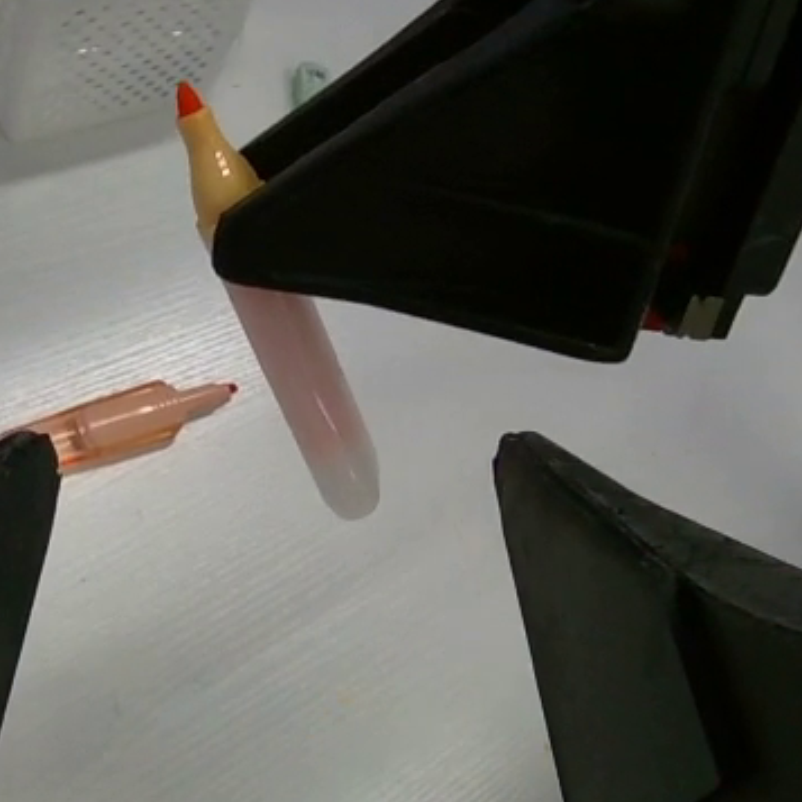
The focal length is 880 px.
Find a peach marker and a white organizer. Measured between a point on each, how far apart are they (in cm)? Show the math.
Peach marker: at (129, 423), depth ≈ 38.3 cm
White organizer: at (64, 59), depth ≈ 39.1 cm
Difference in the image plane ≈ 16.5 cm
Depth difference = 39.1 - 38.3 = 0.8 cm
Total distance = √(difference in the image plane² + depth difference²) = √(16.5² + 0.8²) = 16.5 cm
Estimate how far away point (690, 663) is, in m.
0.079
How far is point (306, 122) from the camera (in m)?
0.186
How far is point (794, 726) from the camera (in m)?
0.062
